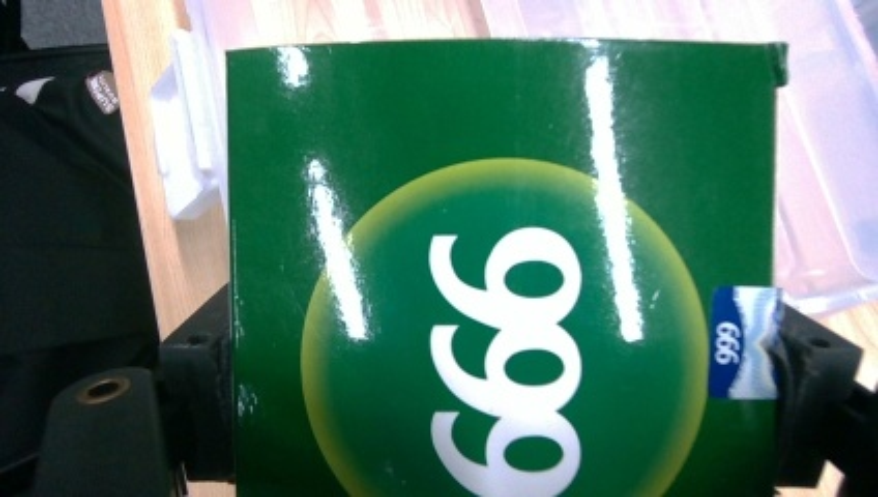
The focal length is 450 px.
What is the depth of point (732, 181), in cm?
6.5
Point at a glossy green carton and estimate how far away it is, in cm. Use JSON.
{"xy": [502, 193], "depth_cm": 6.4}
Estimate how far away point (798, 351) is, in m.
0.067
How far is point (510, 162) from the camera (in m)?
0.064
